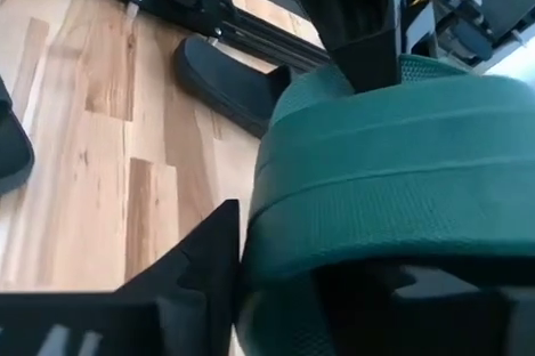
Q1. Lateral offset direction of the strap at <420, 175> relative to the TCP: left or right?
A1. right

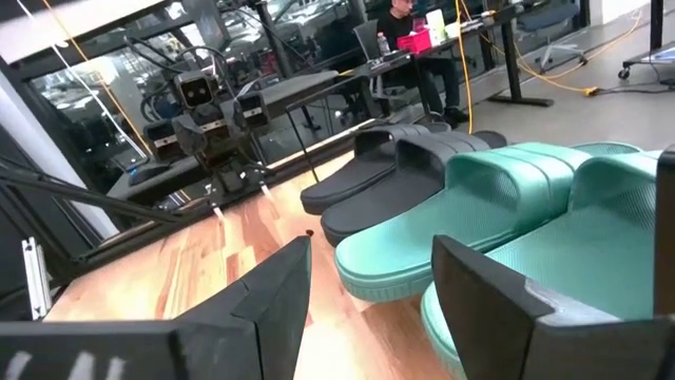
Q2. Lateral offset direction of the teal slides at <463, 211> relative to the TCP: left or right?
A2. right

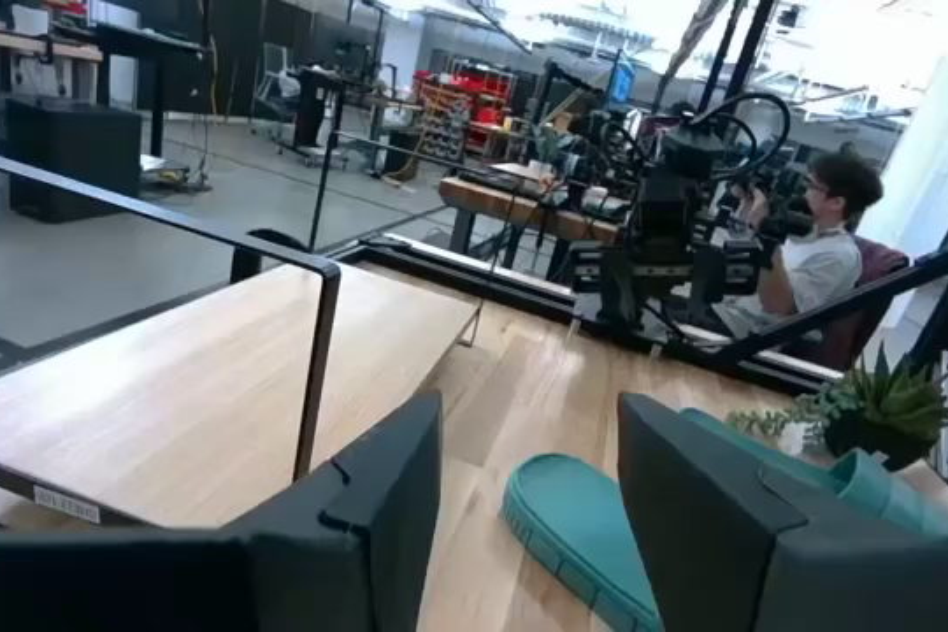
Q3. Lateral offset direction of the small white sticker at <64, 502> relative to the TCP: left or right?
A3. left

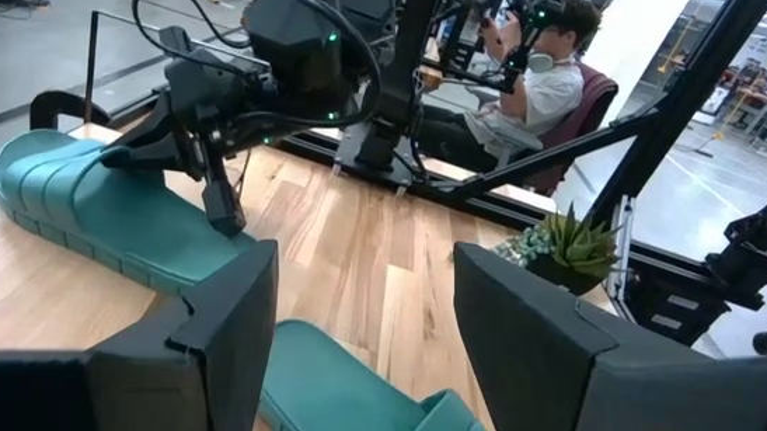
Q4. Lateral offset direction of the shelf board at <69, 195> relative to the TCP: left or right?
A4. left

